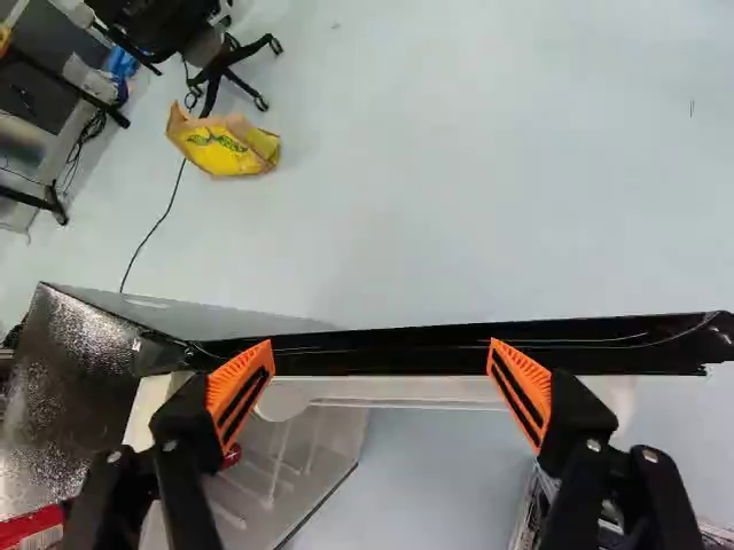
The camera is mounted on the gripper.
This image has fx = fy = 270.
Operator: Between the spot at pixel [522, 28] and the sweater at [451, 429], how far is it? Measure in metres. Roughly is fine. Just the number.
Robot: Not visible.
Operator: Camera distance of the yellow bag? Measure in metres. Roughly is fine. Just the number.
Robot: 1.3
